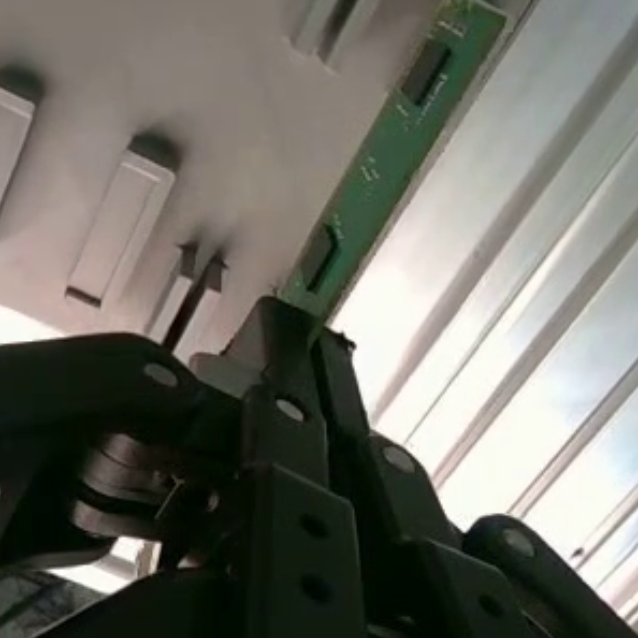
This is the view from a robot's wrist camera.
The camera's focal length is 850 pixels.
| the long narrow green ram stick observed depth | 6 inches. |
